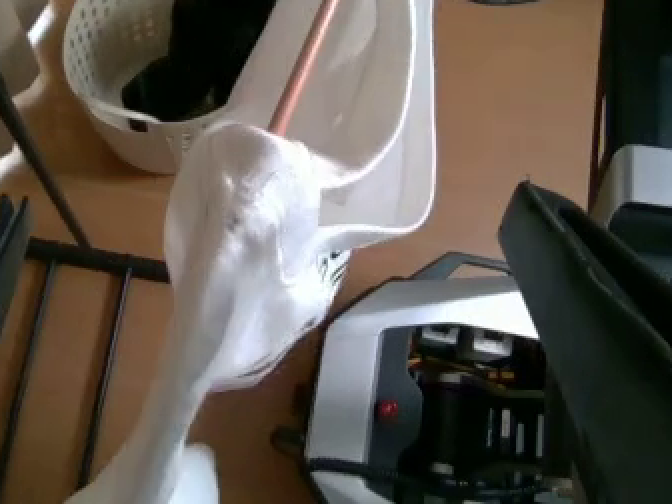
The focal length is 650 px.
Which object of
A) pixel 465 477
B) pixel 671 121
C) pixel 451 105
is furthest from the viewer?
pixel 451 105

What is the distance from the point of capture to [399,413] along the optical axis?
1.143 m

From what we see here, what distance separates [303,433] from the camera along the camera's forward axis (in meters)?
1.145

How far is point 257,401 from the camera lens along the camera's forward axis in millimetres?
1350

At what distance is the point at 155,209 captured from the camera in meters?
1.400

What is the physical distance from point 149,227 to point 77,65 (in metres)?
0.378

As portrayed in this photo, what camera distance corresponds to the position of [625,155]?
0.540 m

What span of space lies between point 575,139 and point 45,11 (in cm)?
126.4

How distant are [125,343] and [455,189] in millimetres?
815

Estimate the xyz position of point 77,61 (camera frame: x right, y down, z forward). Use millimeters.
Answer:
(-509, -378, 1204)

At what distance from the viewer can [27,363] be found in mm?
1259

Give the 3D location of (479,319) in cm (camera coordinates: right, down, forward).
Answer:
(23.6, 11.4, 117.6)

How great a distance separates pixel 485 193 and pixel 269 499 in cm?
82.3

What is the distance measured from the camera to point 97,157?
1417mm

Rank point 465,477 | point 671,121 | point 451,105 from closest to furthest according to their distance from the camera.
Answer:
point 671,121 → point 465,477 → point 451,105

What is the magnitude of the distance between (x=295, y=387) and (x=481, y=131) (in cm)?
74.1

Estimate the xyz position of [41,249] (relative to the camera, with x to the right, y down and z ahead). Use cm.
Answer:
(-63.1, -0.6, 130.4)

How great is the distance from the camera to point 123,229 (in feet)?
4.537

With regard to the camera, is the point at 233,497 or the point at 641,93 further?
the point at 233,497

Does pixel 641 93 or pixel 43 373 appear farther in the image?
pixel 43 373

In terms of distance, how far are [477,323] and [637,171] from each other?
0.667 m

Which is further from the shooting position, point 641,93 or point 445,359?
point 445,359

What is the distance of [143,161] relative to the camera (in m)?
1.371
